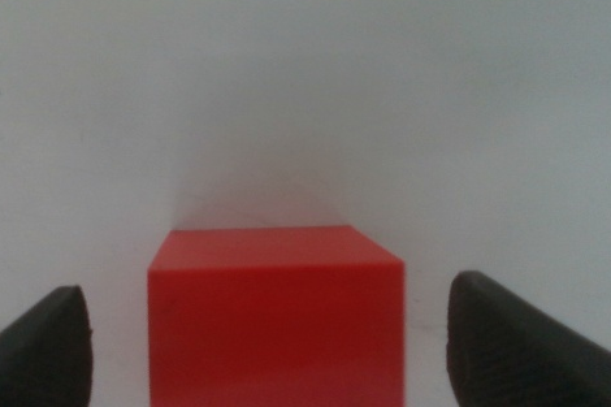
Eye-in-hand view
In this picture, how far from the camera is the red cube at (276, 301)? Reply in plain English.
Answer:
The depth at the red cube at (276, 301) is 12.4cm.
